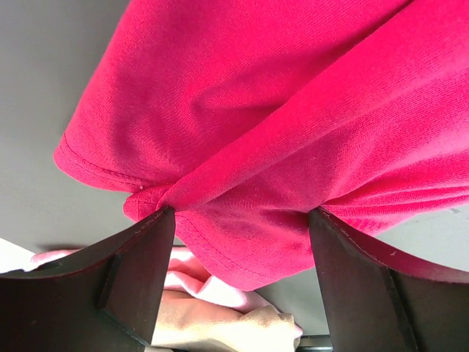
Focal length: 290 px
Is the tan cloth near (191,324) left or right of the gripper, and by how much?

34 mm left.

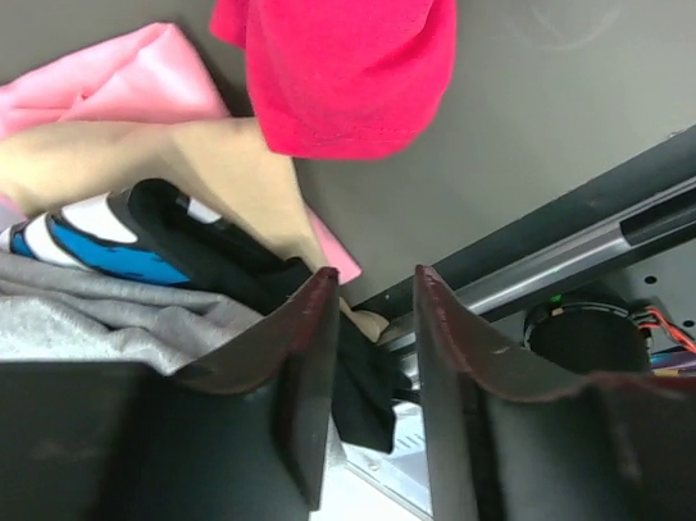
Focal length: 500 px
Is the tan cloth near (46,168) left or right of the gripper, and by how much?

163 mm left.

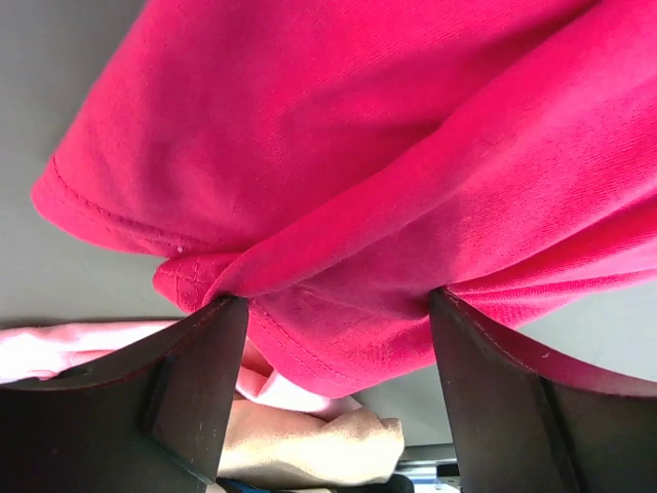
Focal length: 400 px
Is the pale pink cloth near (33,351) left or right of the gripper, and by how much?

165 mm left.

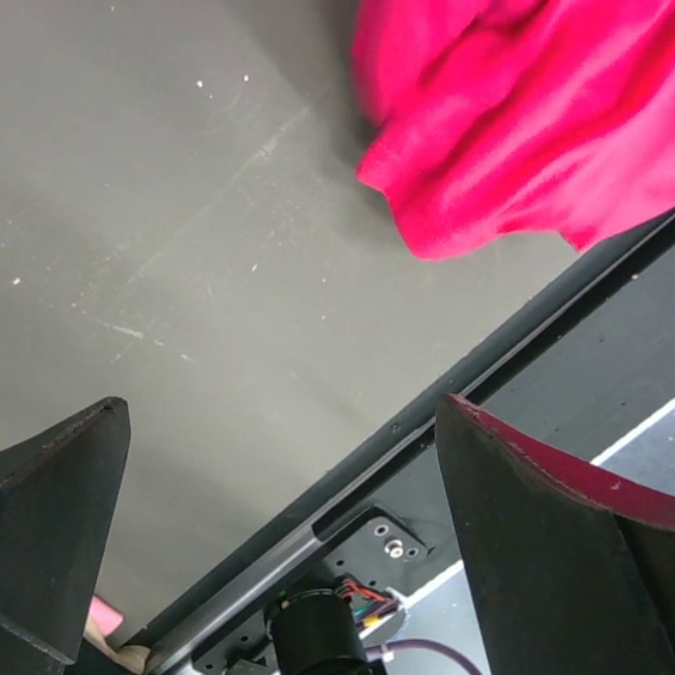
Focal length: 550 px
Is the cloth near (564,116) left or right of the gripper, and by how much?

114 mm right.

